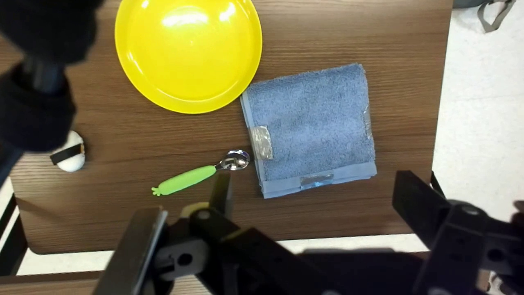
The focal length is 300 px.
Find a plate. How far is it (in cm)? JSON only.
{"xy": [188, 57], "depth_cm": 41.0}
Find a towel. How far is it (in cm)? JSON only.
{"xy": [315, 114], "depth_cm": 42.7}
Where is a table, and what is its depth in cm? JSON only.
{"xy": [405, 123], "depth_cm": 45.7}
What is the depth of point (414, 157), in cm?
47.4
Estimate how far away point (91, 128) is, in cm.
43.6
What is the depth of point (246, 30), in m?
0.40
